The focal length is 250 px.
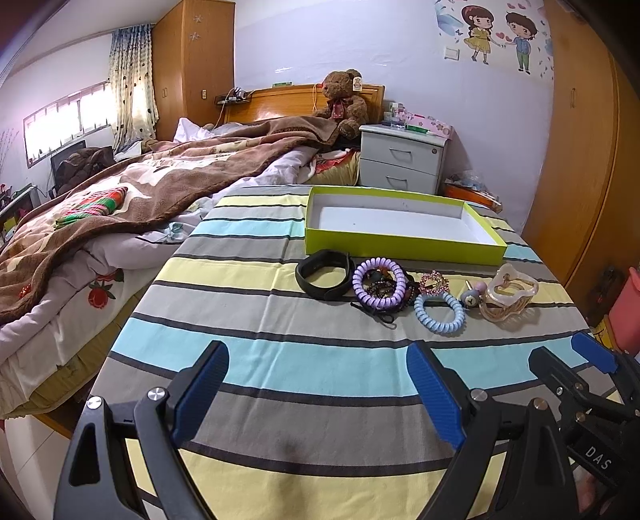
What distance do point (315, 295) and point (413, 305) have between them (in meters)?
0.10

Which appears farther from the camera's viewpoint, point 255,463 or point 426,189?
point 426,189

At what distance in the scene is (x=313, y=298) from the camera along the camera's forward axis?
23.4 cm

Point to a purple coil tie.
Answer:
(379, 283)

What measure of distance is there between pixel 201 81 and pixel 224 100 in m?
0.30

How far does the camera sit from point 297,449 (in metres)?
0.13

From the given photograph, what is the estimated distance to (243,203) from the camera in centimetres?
41.5

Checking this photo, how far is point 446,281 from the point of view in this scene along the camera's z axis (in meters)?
0.25

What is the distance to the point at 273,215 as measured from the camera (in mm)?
370

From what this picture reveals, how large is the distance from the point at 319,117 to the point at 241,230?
1.19 m

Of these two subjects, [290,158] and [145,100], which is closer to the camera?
[290,158]

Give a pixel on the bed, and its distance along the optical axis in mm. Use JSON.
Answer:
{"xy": [155, 197], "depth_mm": 590}

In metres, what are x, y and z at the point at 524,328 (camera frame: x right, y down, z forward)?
(0.230, 0.059, 0.196)

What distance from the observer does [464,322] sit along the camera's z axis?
0.21 metres

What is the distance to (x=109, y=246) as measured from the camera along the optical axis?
38.5cm

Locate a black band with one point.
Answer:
[325,274]

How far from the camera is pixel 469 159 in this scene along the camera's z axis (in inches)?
45.18

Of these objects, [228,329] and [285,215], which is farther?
[285,215]

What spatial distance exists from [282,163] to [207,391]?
2.667ft

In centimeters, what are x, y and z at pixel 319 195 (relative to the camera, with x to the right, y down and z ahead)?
(0.5, -13.0, 38.8)
